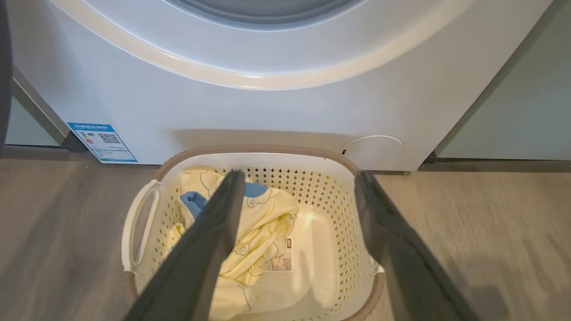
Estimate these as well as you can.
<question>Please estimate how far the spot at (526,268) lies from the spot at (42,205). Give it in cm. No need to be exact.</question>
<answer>89 cm.</answer>
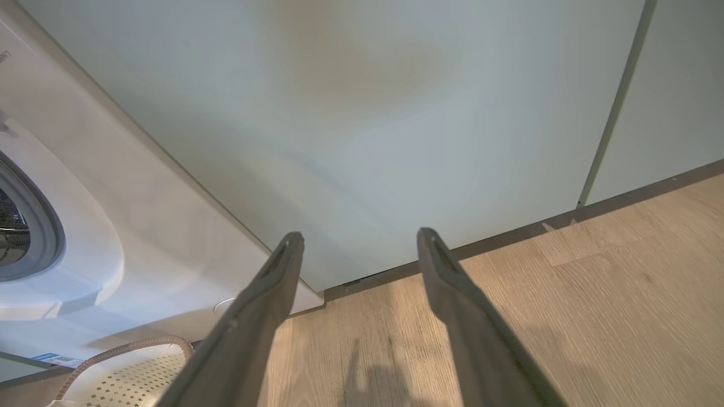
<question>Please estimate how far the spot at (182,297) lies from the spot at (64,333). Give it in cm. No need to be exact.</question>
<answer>25 cm.</answer>
